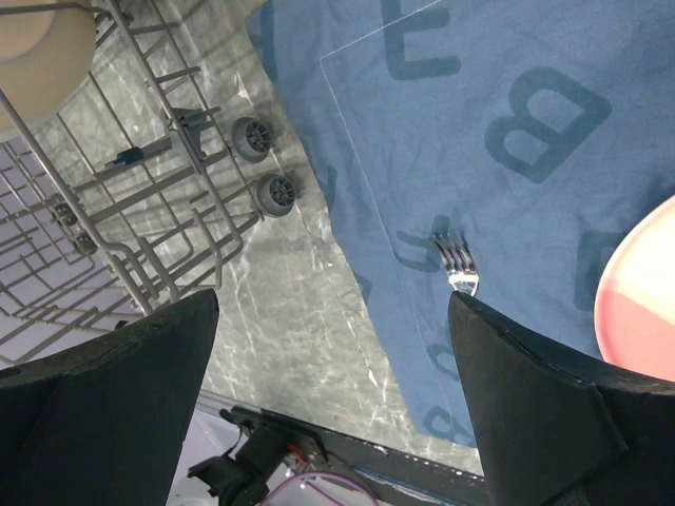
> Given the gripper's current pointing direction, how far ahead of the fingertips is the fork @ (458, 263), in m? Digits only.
0.098
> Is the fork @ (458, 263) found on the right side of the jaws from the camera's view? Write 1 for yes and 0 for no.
1
